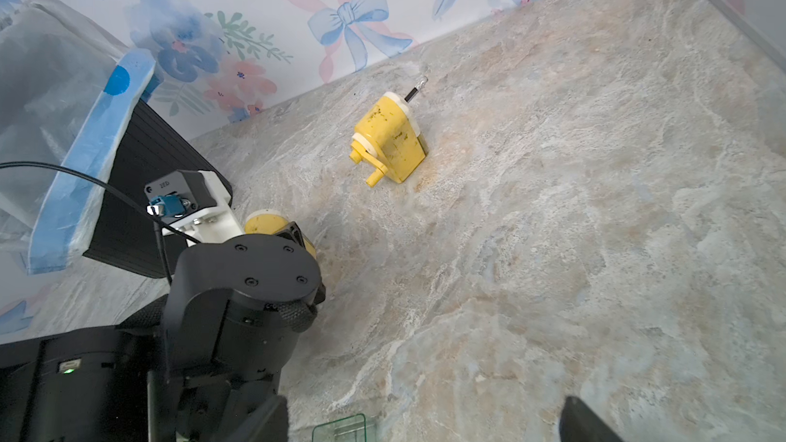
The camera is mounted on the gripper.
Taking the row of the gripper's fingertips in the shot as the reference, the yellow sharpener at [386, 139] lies above it.
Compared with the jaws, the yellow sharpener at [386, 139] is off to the left.
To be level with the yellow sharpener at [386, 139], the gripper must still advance 31.0cm.
